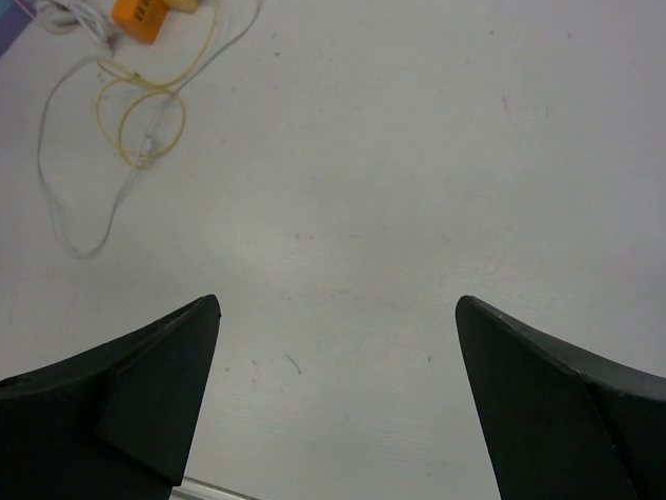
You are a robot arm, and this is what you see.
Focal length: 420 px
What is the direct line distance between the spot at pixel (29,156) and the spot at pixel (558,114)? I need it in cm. 67.4 centimeters
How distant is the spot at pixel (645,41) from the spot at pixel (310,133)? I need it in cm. 34.1 centimeters
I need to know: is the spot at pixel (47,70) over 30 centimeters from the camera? yes
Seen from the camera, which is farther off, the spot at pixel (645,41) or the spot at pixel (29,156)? the spot at pixel (29,156)
